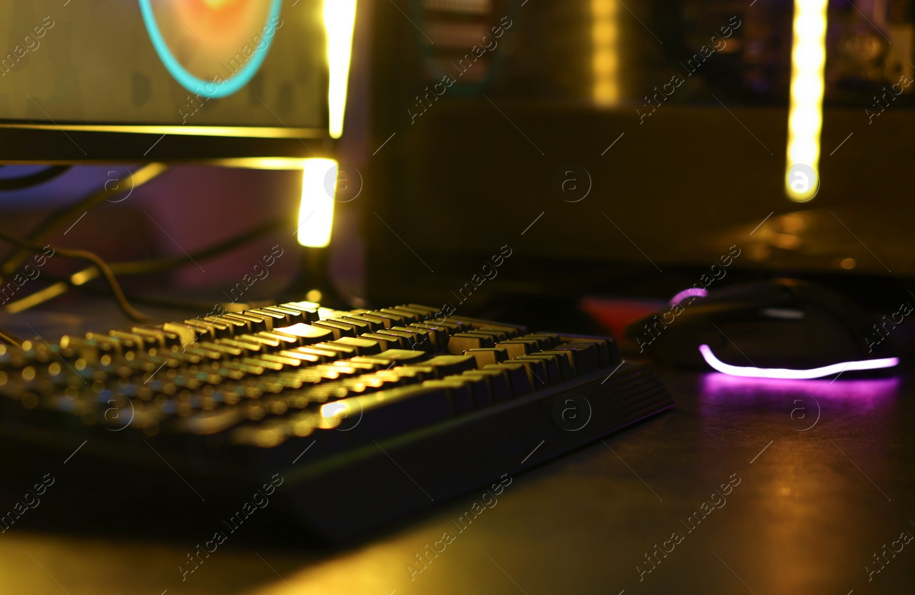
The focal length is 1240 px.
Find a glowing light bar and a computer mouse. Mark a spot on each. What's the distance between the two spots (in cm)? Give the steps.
Glowing light bar: at (792, 372), depth ≈ 58.5 cm
Computer mouse: at (766, 331), depth ≈ 58.8 cm
Difference in the image plane ≈ 2.3 cm
Depth difference = 58.8 - 58.5 = 0.3 cm
Straight-line distance = √(difference in the image plane² + depth difference²) = √(2.3² + 0.3²) = 2.3 cm
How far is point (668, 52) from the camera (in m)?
0.670
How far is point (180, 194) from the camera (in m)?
0.861
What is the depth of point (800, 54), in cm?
64.6
